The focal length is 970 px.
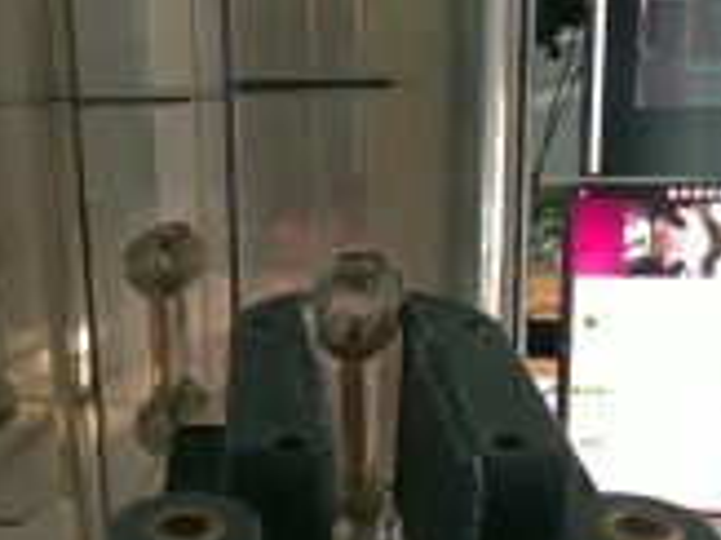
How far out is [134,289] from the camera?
14.5 centimetres

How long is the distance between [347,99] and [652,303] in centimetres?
190.5

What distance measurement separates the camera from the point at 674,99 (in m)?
1.843

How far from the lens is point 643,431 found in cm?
200.9

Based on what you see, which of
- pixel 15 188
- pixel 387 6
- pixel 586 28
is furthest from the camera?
pixel 586 28

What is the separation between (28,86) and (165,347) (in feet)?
0.143

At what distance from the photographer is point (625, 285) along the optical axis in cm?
193.0

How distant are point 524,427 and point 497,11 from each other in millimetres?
57

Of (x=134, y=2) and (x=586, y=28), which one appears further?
(x=586, y=28)

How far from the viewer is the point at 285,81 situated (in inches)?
4.92

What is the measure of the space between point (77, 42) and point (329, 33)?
0.037 metres

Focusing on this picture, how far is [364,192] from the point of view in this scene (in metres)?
0.127

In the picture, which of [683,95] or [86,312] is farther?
[683,95]

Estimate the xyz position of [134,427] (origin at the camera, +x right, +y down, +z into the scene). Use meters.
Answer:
(-0.037, 0.026, 0.154)

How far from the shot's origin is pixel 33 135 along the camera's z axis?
13.8 centimetres

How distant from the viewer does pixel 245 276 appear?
137 millimetres

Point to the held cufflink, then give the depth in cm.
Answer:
(360, 303), 11.4 cm

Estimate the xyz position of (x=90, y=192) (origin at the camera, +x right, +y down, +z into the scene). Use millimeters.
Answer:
(-40, -11, 140)
